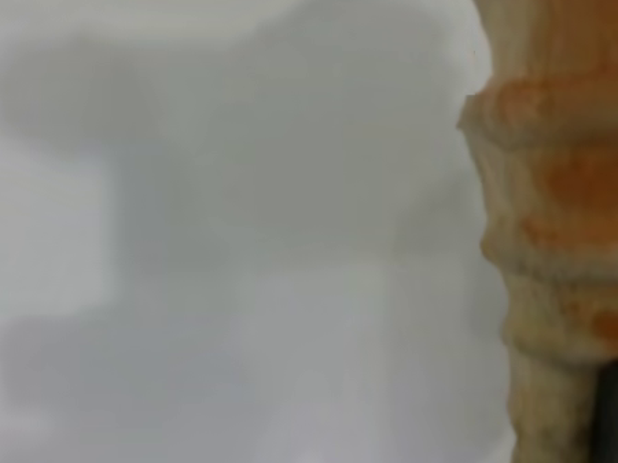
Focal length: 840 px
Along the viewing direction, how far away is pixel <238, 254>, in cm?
20.1 cm
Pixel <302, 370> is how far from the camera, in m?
0.205 m
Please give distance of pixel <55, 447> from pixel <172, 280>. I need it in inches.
1.8 in
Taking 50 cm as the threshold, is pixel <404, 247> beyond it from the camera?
no
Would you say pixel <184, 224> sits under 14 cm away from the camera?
no
